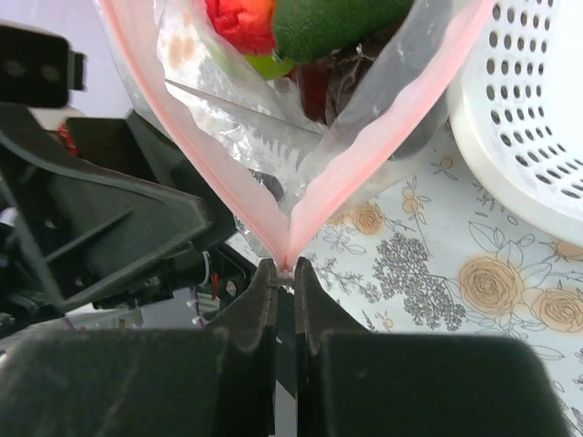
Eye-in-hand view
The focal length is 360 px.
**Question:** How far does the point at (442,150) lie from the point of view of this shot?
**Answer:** It's roughly 25.1 cm from the lens.

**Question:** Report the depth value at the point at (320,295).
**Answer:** It's about 10.2 cm away.

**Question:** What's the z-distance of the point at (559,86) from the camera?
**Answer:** 19.1 cm from the camera.

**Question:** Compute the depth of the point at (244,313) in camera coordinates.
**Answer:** It's about 8.9 cm away.

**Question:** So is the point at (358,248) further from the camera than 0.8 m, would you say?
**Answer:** no

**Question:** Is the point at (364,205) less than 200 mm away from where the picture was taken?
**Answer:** no

